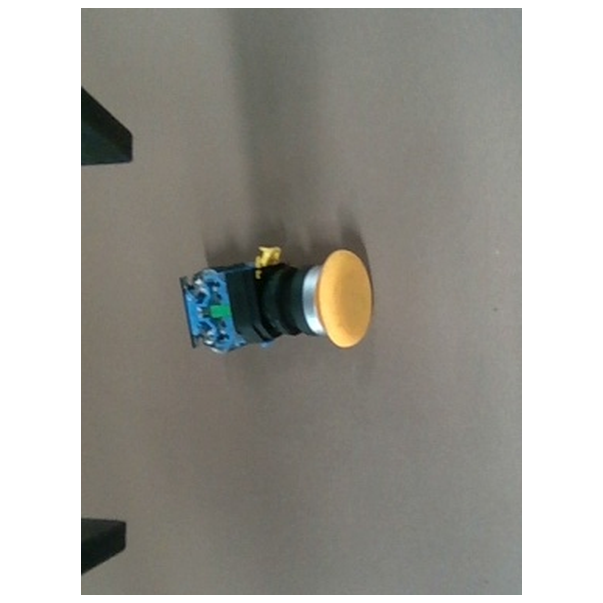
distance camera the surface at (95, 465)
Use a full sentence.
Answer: The z-distance from the camera to the surface at (95, 465) is 0.352 meters.
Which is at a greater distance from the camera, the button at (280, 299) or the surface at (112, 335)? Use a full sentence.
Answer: Ranking the button at (280, 299) and the surface at (112, 335) by depth, the farther comes out as the surface at (112, 335).
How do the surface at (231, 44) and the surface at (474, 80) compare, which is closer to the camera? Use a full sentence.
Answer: Looking at the surface at (231, 44) and the surface at (474, 80), the camera sits closer to the surface at (474, 80).
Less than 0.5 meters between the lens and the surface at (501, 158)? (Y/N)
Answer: Y
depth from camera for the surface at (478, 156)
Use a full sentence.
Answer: The estimated depth of the surface at (478, 156) from the camera is 0.230 meters.
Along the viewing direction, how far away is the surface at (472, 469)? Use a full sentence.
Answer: From the look of it, the surface at (472, 469) is 0.247 meters from the camera.
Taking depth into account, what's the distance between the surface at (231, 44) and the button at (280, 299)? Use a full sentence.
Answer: The surface at (231, 44) and the button at (280, 299) sit about 0.112 meters from each other.
